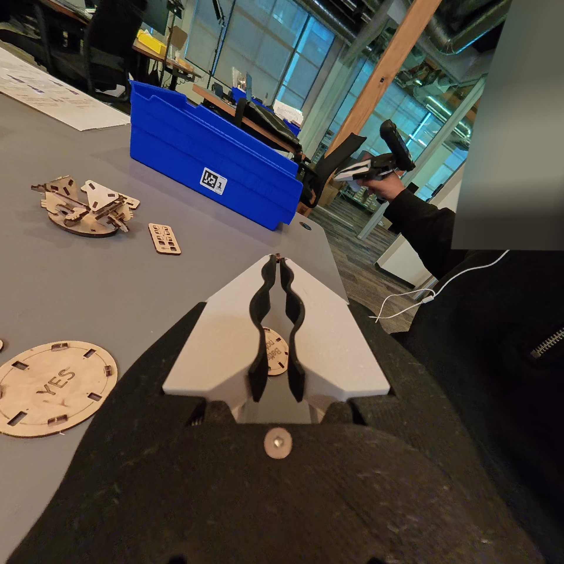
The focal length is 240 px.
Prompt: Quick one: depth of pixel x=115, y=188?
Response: Around 299 mm.

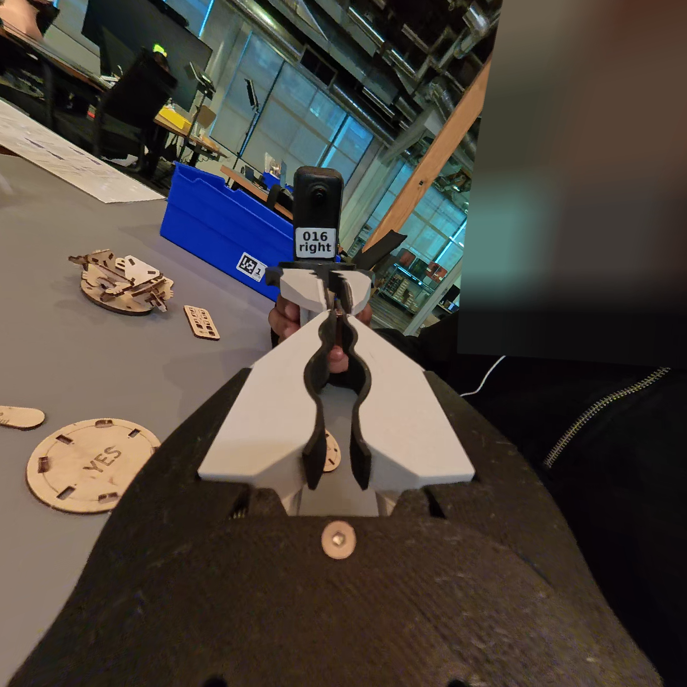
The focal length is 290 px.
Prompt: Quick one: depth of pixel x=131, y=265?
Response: Around 261 mm.

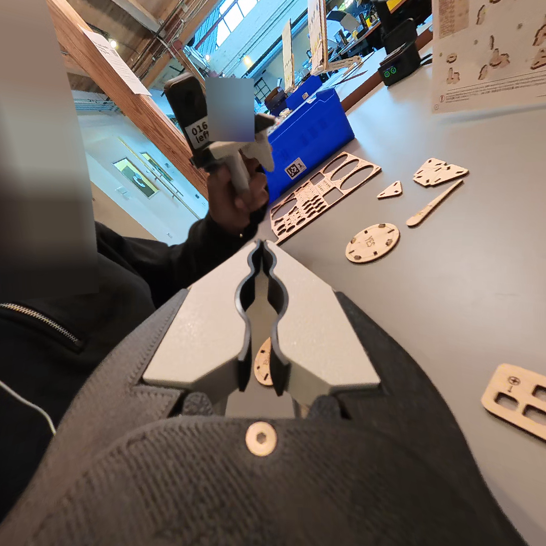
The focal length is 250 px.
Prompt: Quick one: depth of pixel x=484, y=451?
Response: Around 113 mm.

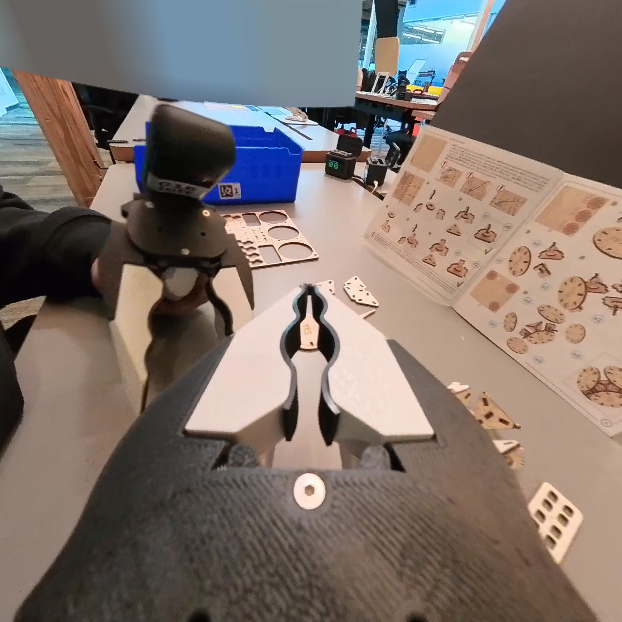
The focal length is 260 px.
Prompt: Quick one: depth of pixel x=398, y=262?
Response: Around 390 mm.

